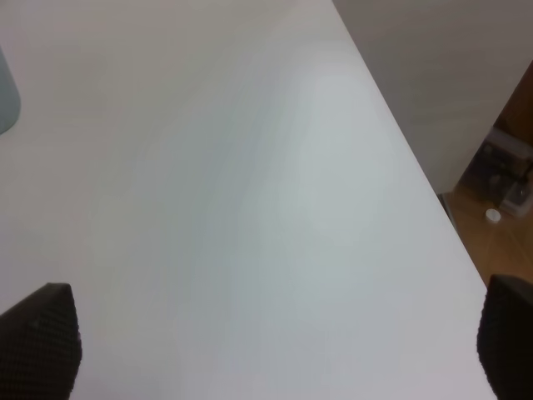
For the fingertips to be even with the grey-blue cup @ <10, 99>, the arm must advance 14.1 inches.
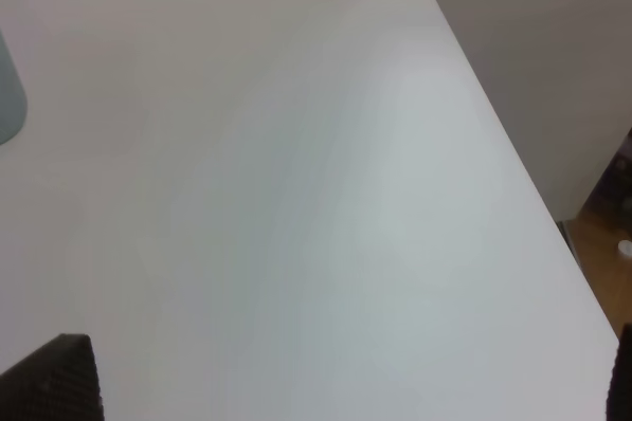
For the fingertips to be even with the grey-blue cup @ <13, 96>, the arm must advance 14.1 inches.
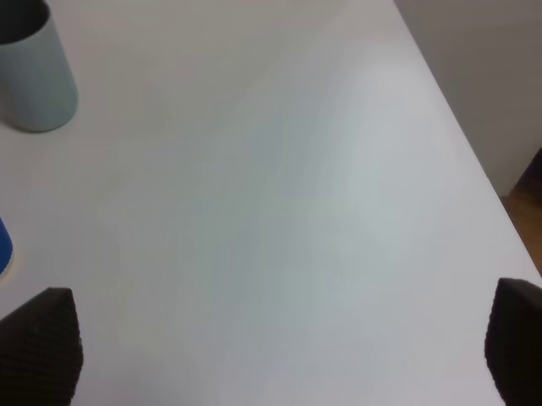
For the fingertips to be even with the grey-blue cup @ <38, 90>, the arm must advance 13.6 inches.
